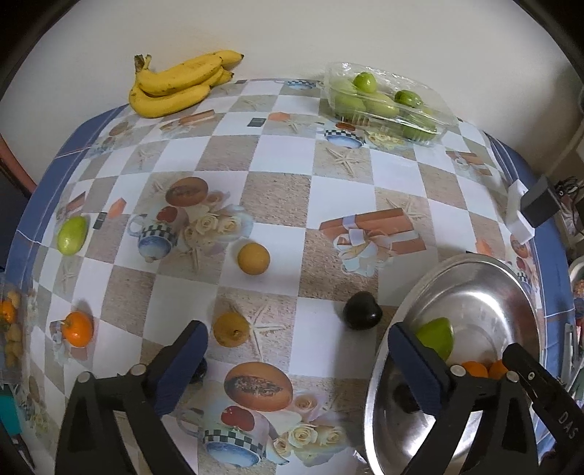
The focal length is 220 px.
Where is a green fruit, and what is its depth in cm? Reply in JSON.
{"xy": [437, 335], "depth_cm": 13.6}
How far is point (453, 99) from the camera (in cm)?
27.3
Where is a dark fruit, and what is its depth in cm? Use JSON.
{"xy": [361, 312], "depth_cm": 15.3}
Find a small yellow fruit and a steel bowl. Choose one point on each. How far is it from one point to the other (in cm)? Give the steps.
Small yellow fruit: at (254, 256), depth ~ 16.8 cm
Steel bowl: at (479, 302), depth ~ 17.0 cm
Offset across the image ~ 22.5 cm
Depth offset = 17.0 - 16.8 = 0.2 cm
Straight-line distance = sqrt(offset across the image**2 + depth offset**2) = sqrt(22.5**2 + 0.2**2) = 22.5 cm
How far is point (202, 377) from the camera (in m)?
0.148
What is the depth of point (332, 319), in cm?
17.0
